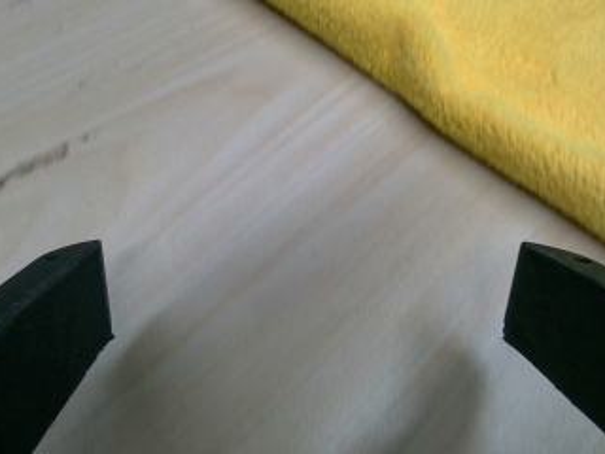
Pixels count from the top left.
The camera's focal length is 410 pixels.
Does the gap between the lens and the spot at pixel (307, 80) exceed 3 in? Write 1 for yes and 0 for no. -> 1
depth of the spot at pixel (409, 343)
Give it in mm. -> 109 mm
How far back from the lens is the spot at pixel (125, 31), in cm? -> 15 cm
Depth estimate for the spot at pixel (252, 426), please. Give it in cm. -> 10 cm
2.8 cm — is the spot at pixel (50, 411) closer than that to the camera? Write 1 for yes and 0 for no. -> 0
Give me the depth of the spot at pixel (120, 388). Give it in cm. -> 10 cm
